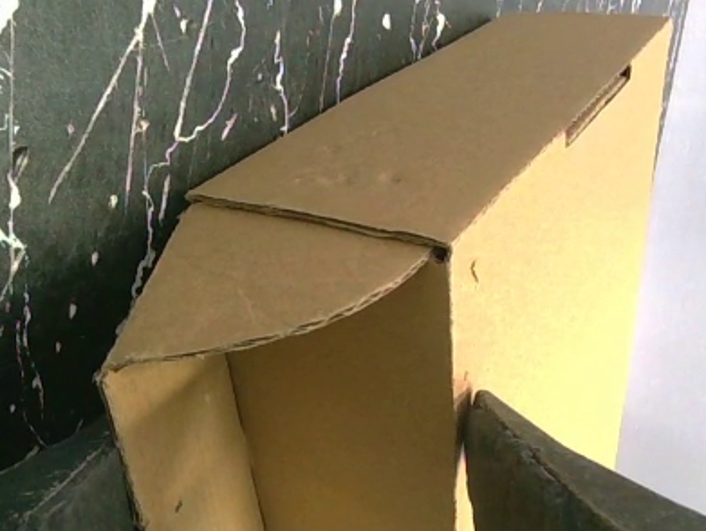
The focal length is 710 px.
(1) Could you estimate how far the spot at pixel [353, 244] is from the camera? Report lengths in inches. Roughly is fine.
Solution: 5 inches
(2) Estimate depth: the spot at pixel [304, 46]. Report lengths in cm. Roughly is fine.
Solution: 18 centimetres
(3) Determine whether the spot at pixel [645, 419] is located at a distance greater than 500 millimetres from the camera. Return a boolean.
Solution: true
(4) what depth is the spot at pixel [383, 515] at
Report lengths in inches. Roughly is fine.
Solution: 6 inches
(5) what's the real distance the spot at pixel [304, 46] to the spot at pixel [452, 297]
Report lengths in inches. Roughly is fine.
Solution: 3 inches
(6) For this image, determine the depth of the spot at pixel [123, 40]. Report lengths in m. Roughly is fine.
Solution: 0.13 metres
